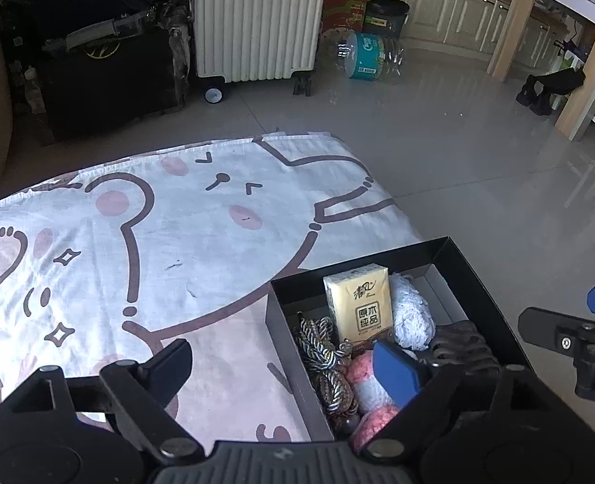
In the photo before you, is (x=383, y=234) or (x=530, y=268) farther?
(x=530, y=268)

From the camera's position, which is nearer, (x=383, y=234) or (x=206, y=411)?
(x=206, y=411)

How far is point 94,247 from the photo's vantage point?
1.170 feet

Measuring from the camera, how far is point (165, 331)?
305 mm

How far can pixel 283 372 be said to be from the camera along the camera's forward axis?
11.64 inches

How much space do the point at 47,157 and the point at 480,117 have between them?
1.42 meters

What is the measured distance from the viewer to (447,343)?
28.8cm

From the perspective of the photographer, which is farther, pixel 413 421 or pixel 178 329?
pixel 178 329

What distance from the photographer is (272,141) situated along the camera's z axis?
506mm

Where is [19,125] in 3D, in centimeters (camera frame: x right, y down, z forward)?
(-85.2, -38.0, 78.7)

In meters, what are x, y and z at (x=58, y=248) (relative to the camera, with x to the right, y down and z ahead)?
(-0.285, 0.004, 0.349)

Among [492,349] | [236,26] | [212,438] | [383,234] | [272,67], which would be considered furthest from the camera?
[272,67]

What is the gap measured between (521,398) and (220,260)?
1.070 ft

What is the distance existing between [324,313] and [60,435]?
0.30m

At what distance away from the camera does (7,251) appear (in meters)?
0.34

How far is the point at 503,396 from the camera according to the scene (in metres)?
0.07

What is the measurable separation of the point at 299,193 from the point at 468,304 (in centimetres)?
24.8

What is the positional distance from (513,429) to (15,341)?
1.330 ft

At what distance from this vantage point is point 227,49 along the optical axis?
32.66 inches

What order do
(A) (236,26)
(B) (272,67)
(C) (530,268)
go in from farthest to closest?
(B) (272,67), (A) (236,26), (C) (530,268)

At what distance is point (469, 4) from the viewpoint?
1.44m

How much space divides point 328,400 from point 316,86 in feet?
3.39

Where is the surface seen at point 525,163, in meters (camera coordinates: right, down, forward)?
(0.772, -0.277, 0.986)
